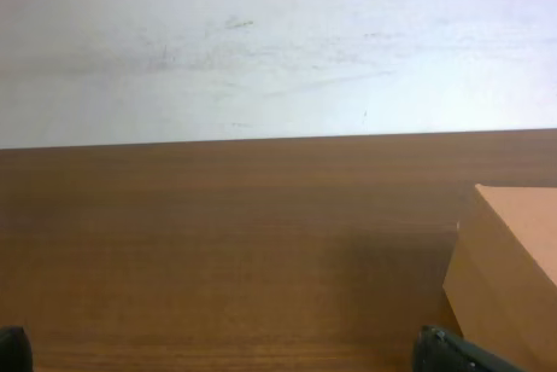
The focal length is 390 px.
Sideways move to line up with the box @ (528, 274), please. right: 6.5 in
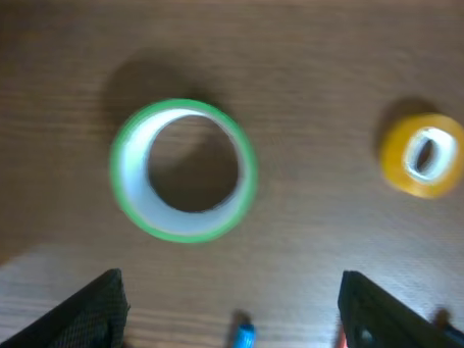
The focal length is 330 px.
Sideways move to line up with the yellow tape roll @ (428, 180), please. right: 5.4 in
